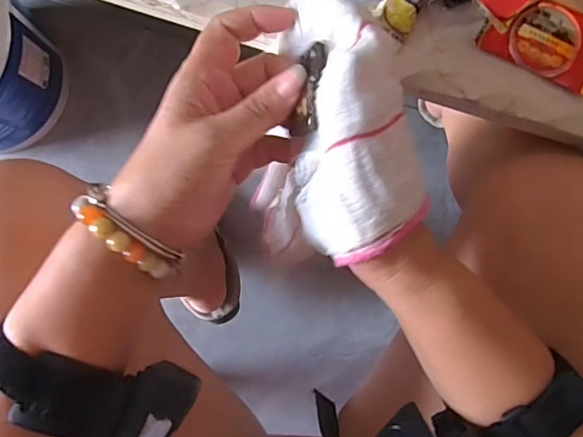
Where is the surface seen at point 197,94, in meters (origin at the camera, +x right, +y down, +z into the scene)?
(-0.048, -0.064, 0.263)

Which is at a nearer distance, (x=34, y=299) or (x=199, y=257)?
(x=34, y=299)

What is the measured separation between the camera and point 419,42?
0.331m

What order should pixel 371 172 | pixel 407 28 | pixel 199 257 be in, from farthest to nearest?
pixel 199 257, pixel 407 28, pixel 371 172

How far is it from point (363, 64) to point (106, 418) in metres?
0.224

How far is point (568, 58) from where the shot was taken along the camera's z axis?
1.067 ft

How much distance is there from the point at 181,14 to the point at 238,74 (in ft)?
0.295

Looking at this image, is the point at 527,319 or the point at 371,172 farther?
the point at 527,319

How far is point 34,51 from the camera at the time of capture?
66.9cm

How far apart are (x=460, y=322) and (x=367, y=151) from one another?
10.0 centimetres

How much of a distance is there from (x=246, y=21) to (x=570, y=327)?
0.814 feet

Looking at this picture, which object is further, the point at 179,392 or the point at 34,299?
the point at 179,392

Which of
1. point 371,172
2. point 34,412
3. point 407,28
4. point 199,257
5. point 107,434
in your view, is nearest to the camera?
point 371,172

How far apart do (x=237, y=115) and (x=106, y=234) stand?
0.085 metres

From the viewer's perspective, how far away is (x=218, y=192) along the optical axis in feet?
0.880

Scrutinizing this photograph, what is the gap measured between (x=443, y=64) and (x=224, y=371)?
59.6 cm

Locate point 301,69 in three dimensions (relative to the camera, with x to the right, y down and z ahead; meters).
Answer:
(0.005, -0.073, 0.248)

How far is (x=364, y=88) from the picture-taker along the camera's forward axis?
21.8 cm

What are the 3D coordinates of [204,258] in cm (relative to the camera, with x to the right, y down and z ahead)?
(-10.8, 4.9, 65.0)

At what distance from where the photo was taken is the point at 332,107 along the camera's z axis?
0.223 meters

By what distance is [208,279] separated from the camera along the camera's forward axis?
65.8 cm

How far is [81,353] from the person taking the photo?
273 millimetres

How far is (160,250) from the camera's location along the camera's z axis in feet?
0.879
